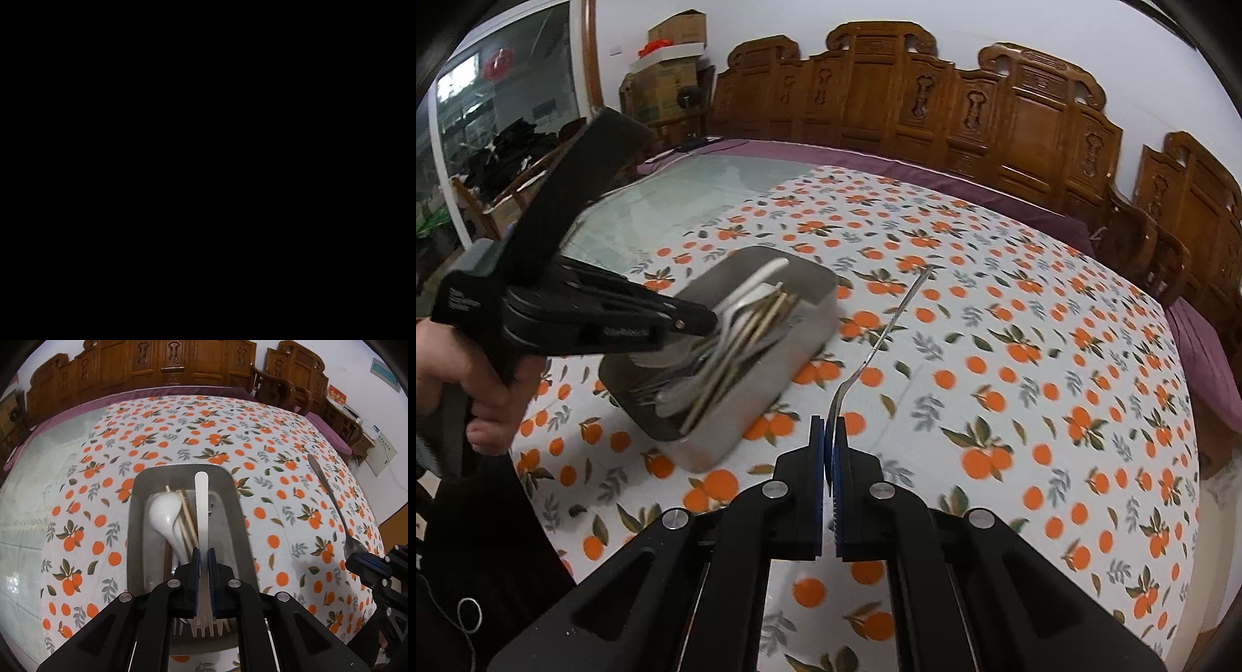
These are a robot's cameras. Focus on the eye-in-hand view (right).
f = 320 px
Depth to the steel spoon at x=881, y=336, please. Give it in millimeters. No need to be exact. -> Around 301mm.
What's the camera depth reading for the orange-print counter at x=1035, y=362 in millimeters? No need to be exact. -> Around 281mm.
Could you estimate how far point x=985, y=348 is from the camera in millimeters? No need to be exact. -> Around 295mm.
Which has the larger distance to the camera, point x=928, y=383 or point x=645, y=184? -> Point x=645, y=184.
